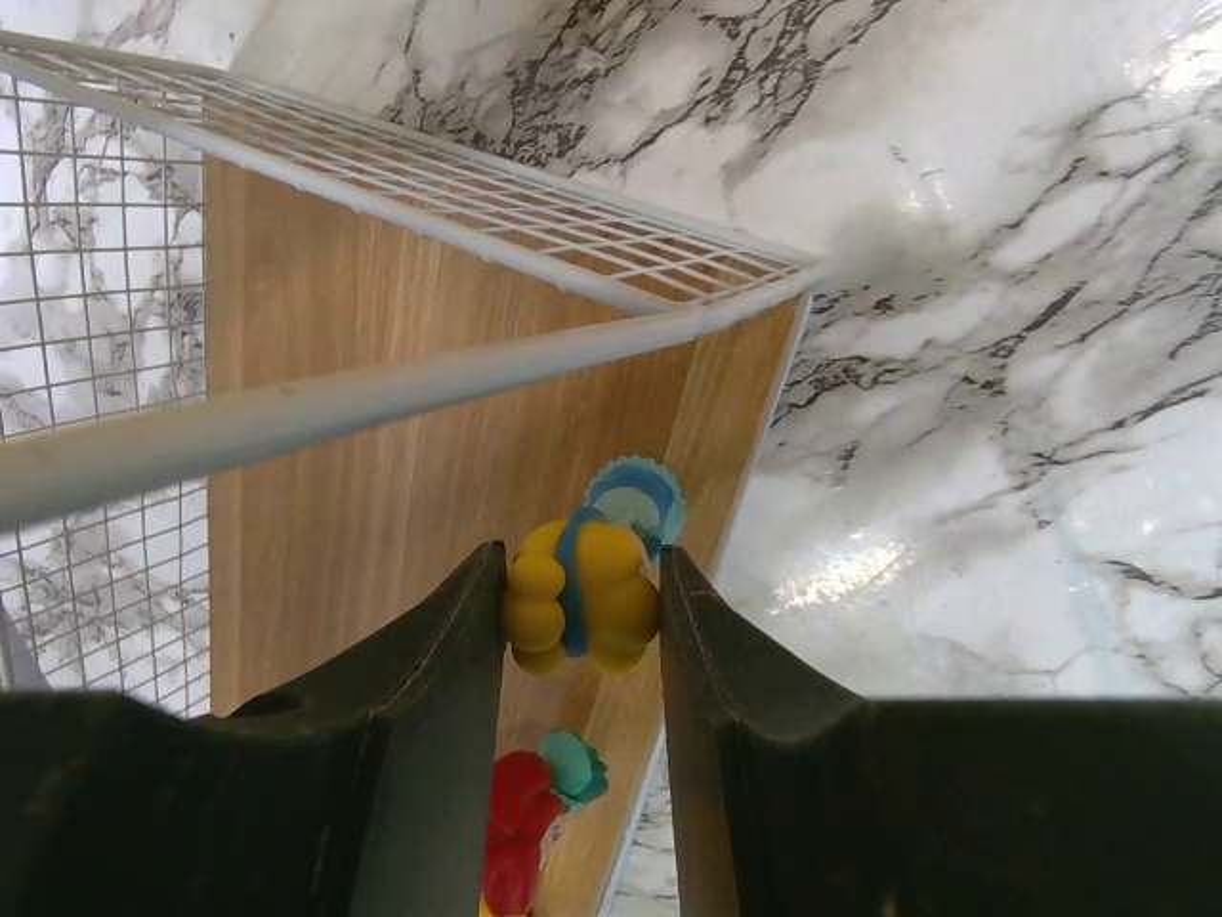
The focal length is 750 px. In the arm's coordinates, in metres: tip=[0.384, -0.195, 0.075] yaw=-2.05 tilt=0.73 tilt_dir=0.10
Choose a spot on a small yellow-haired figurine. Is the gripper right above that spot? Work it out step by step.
Small yellow-haired figurine: at (579, 593)
Going straight down, the gripper lands at: (584, 561)
Offset right in the picture ~ 0.007 m
Offset up in the picture ~ 0.000 m
Picture right, in the arm's axes = (cos(yaw), sin(yaw)) = (cos(-2.05), sin(-2.05)) = (-0.461, -0.887)
Picture up, in the arm's axes = (-sin(yaw), cos(yaw)) = (0.887, -0.461)
Move = offset right * picture right + offset up * picture up = 0.007 * (-0.461, -0.887) + 0.000 * (0.887, -0.461) = (-0.003, -0.006) m
Target = tip + move = (0.384, -0.195) + (-0.003, -0.006) = (0.381, -0.201) m
Length of the move = sqrt((-0.003)**2 + (-0.006)**2) = 0.007 m
Lined up (within 0.02 m)? 0.007 < 0.02, so yes
